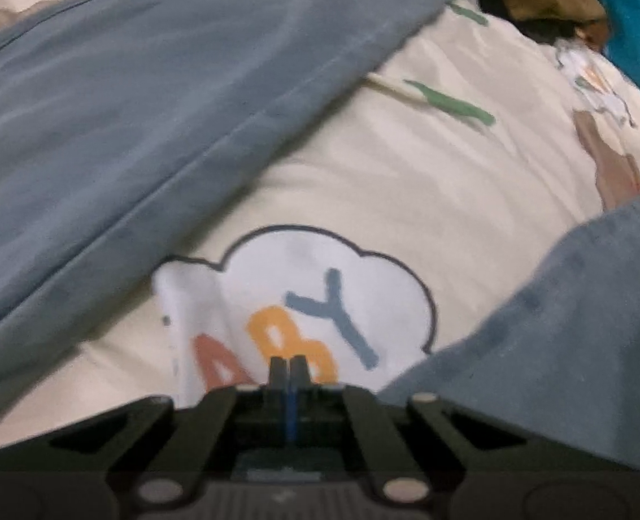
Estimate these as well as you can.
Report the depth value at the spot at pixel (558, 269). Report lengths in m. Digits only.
0.223
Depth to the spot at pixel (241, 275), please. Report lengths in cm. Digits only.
19.0
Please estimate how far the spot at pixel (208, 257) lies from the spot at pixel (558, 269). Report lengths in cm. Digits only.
19.8
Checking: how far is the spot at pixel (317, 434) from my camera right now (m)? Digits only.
0.097
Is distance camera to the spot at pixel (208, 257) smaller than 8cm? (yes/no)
No.
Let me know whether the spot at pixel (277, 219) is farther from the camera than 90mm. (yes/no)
Yes.
